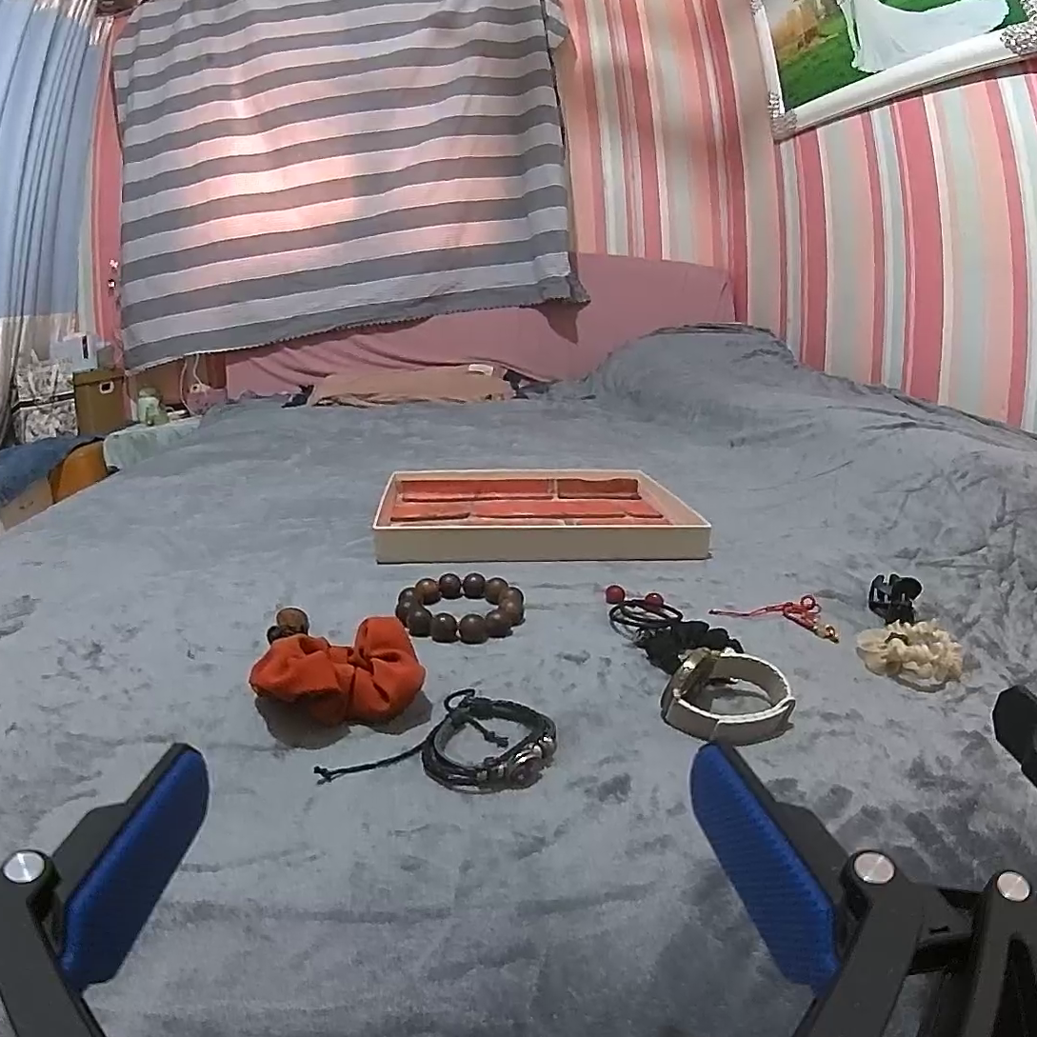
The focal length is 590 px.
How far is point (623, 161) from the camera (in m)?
1.88
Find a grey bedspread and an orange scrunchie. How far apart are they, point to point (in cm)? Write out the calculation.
Grey bedspread: at (384, 976), depth ≈ 17.0 cm
Orange scrunchie: at (373, 679), depth ≈ 30.9 cm
Difference in the image plane ≈ 8.6 cm
Depth difference = 30.9 - 17.0 = 13.9 cm
Distance = √(difference in the image plane² + depth difference²) = √(8.6² + 13.9²) = 16.3 cm
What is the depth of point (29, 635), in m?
0.41
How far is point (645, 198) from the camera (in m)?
1.94
